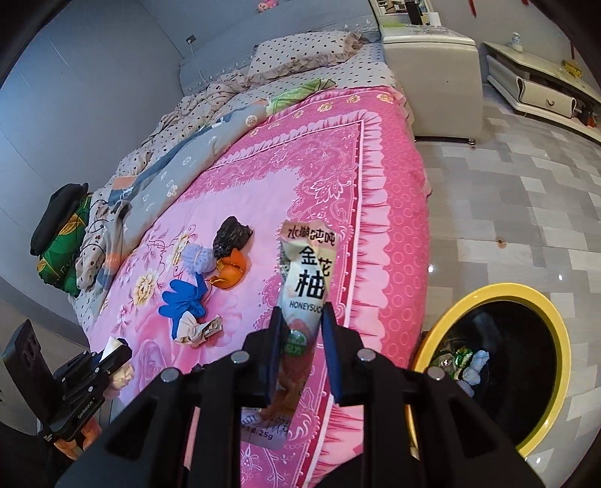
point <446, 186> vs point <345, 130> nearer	point <345, 130>
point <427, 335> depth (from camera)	24.4 centimeters
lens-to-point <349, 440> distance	18.0 centimeters
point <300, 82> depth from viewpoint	101.5 centimeters
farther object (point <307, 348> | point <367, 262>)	point <367, 262>
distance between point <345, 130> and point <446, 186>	68.1 centimeters
